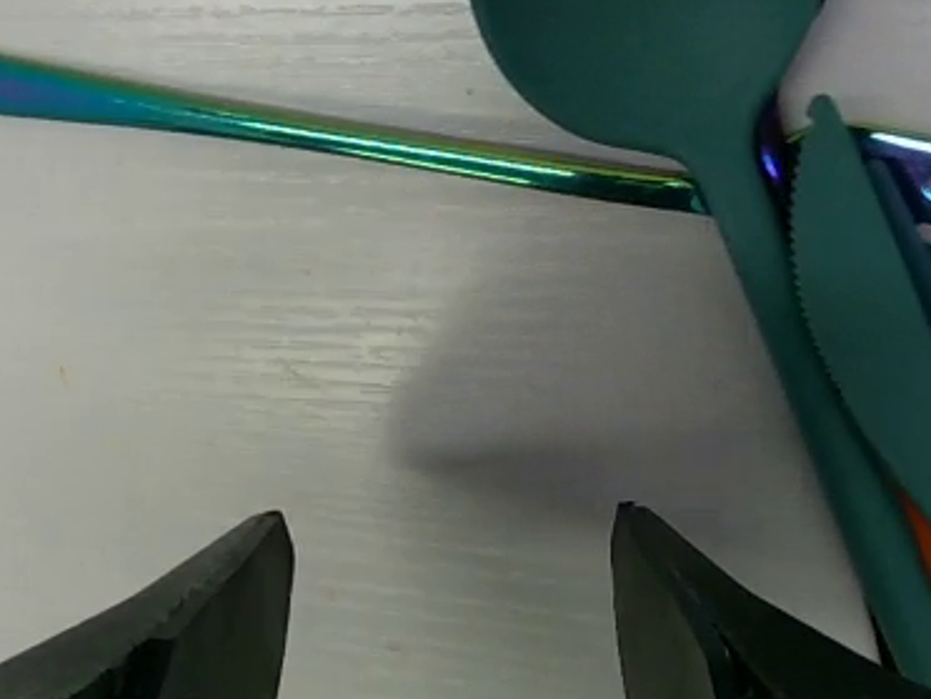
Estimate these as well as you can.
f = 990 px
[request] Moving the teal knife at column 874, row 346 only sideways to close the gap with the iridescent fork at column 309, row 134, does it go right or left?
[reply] Left
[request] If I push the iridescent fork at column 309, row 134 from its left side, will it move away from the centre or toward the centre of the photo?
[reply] Toward the centre
